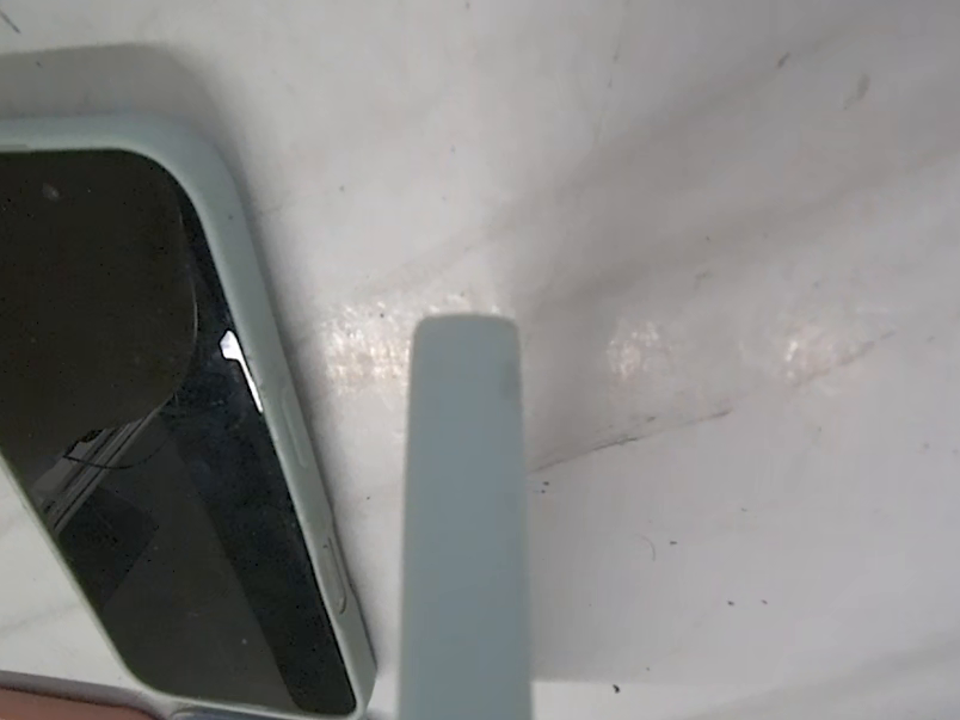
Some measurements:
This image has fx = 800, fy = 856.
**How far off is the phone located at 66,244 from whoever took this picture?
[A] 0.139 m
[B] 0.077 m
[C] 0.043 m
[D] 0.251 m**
A

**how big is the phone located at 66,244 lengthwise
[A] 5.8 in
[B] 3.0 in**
A

